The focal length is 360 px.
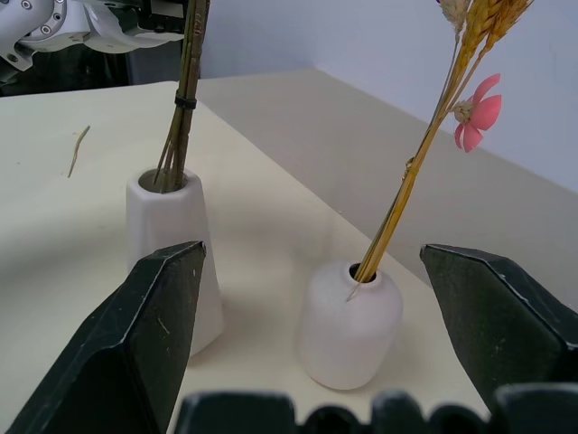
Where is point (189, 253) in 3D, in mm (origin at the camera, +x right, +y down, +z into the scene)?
(-24, 9, 92)

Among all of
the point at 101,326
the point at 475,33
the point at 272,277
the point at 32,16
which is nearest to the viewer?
the point at 101,326

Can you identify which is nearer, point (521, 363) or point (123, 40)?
point (521, 363)

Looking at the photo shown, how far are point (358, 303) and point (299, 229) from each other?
209mm

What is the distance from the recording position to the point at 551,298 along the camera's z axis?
6.6 cm

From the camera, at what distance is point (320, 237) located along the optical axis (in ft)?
1.396

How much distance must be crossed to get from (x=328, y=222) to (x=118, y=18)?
1.004 feet

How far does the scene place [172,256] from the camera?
0.266 feet

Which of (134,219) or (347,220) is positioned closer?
(134,219)

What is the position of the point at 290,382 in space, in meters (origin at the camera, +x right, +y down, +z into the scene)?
(0.005, 0.129, 0.279)

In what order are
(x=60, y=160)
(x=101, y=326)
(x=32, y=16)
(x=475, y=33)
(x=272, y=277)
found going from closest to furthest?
(x=101, y=326)
(x=475, y=33)
(x=32, y=16)
(x=272, y=277)
(x=60, y=160)

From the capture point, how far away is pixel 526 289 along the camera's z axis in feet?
0.221

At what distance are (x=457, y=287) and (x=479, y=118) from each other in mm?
133

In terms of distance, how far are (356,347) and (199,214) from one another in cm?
13.2

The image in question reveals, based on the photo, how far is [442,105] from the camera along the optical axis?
0.672 feet

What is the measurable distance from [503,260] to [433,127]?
0.500ft

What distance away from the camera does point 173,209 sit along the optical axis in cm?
20.9

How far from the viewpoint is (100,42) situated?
26.6 centimetres

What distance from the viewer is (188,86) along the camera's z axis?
0.607 feet

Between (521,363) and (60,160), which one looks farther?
(60,160)

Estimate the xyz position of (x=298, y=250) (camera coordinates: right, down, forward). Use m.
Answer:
(0.016, 0.037, 0.404)

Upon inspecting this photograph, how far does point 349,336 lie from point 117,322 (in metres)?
0.192

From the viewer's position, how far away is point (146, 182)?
0.216 metres
